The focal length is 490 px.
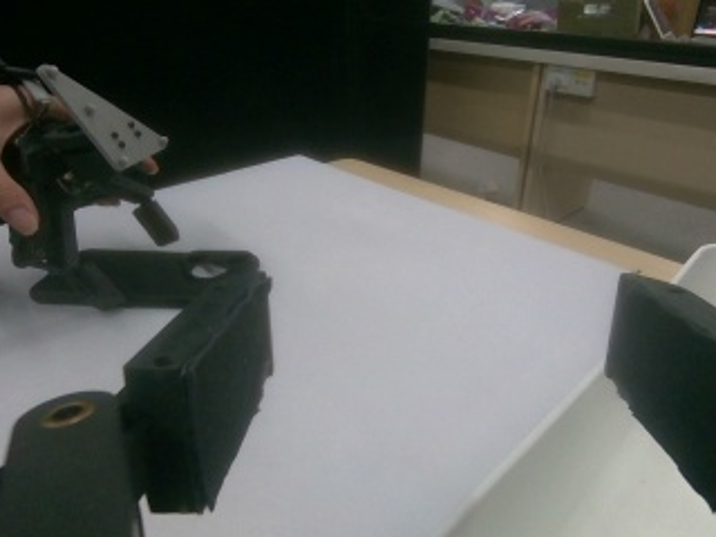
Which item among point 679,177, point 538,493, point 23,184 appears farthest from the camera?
point 679,177

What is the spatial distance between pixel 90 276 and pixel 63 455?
349 mm

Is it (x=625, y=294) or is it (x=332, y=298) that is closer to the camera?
(x=625, y=294)

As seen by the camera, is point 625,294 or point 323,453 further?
point 323,453

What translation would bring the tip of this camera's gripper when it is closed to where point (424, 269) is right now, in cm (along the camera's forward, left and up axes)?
(31.7, -4.1, 0.6)

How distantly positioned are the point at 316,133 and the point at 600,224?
1.284 m

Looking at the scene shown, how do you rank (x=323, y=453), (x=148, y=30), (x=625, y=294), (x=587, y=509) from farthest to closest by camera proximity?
(x=148, y=30), (x=323, y=453), (x=587, y=509), (x=625, y=294)

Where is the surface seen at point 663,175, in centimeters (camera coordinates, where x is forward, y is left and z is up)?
(148.9, -98.5, 30.0)

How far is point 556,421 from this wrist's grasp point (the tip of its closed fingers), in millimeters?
74

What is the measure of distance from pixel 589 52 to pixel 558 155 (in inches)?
28.71

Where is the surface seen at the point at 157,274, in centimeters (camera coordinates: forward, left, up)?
(39.6, 15.6, -0.4)

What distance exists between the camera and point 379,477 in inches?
9.60

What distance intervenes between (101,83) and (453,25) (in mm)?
878

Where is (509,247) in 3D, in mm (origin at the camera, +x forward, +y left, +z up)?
(465, -148, 21)

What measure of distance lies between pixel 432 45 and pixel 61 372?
1.912 m

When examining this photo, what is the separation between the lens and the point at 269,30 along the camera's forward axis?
1455 millimetres

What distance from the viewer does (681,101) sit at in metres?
1.375

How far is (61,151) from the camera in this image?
13.42 inches

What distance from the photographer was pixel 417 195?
63.9cm

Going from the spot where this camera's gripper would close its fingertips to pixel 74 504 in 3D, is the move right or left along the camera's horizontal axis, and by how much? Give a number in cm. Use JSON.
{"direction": "left", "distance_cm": 4.4}

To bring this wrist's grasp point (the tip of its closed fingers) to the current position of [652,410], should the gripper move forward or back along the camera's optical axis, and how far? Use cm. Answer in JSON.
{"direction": "back", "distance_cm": 2.8}

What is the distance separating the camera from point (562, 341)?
1.096ft

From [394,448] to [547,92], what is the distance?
5.541 feet

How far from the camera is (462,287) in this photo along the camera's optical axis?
0.401 m

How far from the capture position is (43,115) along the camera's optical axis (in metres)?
0.356

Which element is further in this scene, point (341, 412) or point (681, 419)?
point (341, 412)

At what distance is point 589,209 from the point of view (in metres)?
2.102
